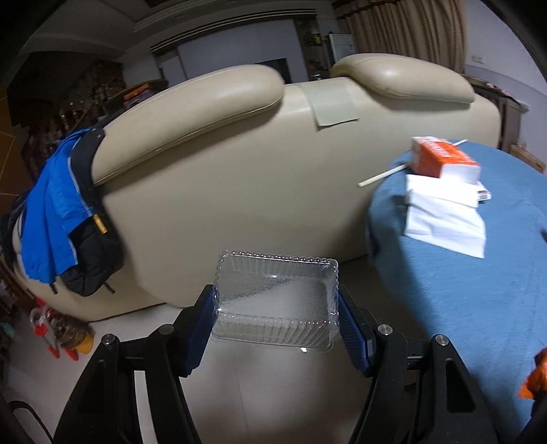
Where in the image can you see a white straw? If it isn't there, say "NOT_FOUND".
(383, 175)

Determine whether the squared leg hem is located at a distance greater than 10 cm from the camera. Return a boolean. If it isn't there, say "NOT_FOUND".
NOT_FOUND

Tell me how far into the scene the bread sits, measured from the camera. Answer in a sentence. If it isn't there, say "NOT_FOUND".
NOT_FOUND

